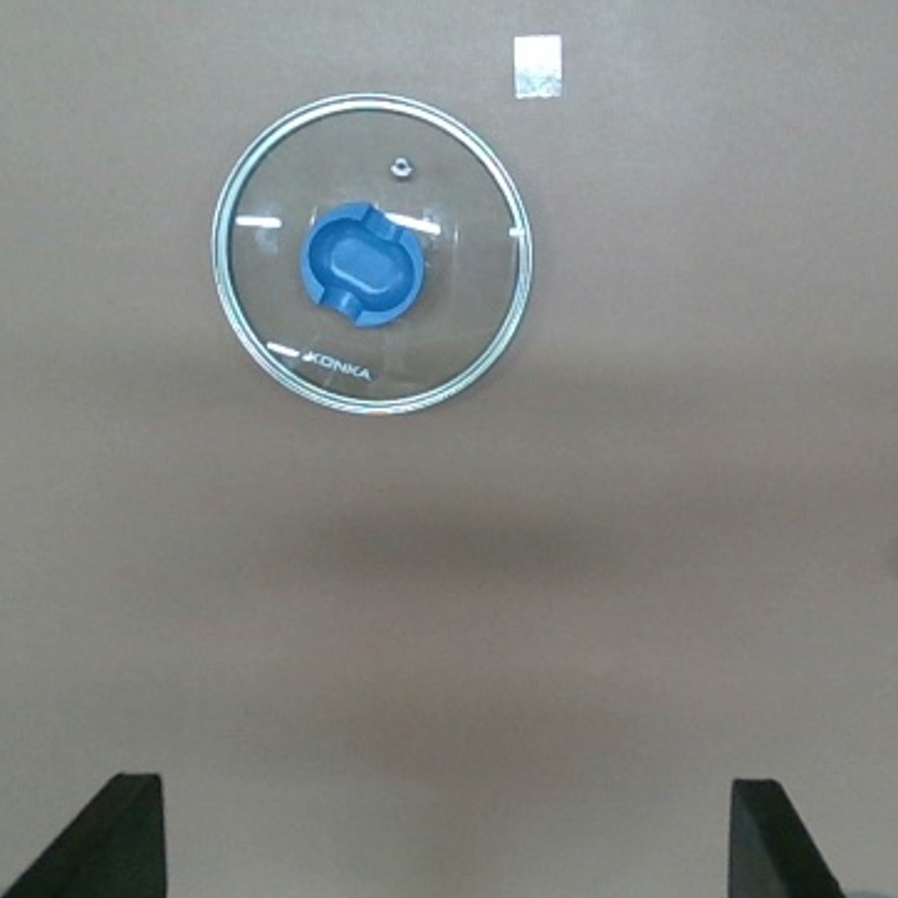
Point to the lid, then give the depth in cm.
column 374, row 288, 47.7 cm
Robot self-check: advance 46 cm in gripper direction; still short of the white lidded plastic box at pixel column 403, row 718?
No white lidded plastic box in this image
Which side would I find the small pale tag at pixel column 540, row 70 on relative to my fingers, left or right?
Right
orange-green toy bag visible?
No
